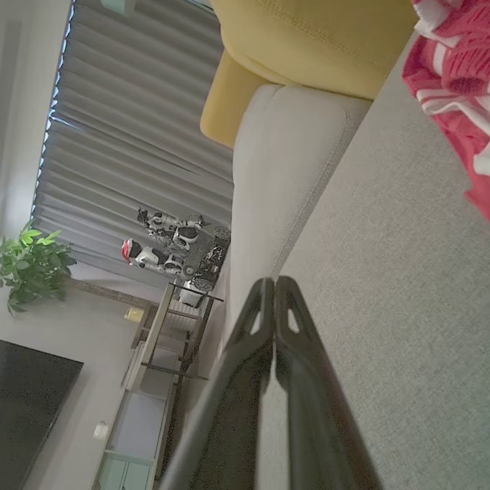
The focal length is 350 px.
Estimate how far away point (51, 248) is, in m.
3.361
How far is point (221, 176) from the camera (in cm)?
386.3
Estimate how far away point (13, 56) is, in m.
3.001
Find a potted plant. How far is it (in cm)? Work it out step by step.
Position in the image: (33, 259)
Edges: (17, 237), (49, 297)
Size in pixels = √((49 - 17)² + (297 - 237)²) = 68 px
Real size ≈ 65.1 cm
Distance = focal length × real size / size in pixels = 350 × 65.1 / 68 = 335.1 cm
